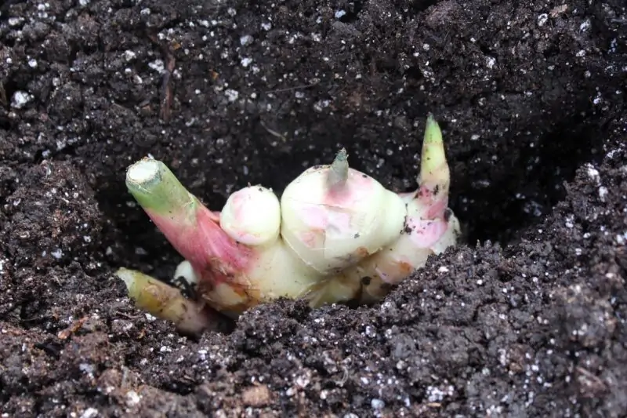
What is the depth value of the sprouting ginger root at 299,235, in centimetres?
Answer:
30.9 cm
Please tell me the depth of the green tip of sprout at 433,155 as seen from the camera. Report lengths in centimetres.
Answer:
32.1 cm
What is the distance between the camera and pixel 338,125, in centimetres?
Answer:
36.1 cm
Compute the depth of pixel 494,34 in camera coordinates. Report lengths in centimetres.
Answer:
33.5 cm
Depth estimate for pixel 317,250, please. Report lengths in centimetres.
Answer:
30.9 cm
More than 50 cm between the camera and pixel 567,229? Yes or no?
Answer:
No
Calculate the distance from the green tip of sprout at 433,155 to pixel 567,229. Report lengths in centimetres.
Answer:
5.2 cm
How far off is pixel 338,125 from the sprouting ginger root at 299,235, in centimetres?
Answer:
6.7 cm
